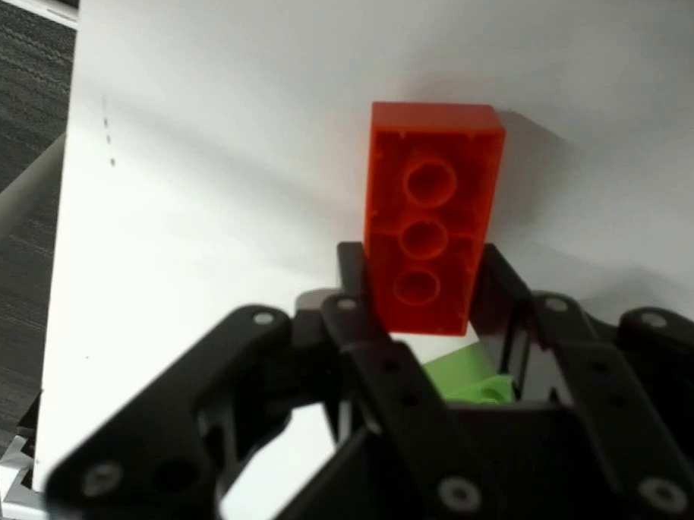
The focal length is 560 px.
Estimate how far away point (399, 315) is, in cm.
16.4
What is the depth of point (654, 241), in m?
0.185
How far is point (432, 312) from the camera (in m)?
0.163
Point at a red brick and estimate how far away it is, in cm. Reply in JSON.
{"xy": [430, 216], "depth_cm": 14.5}
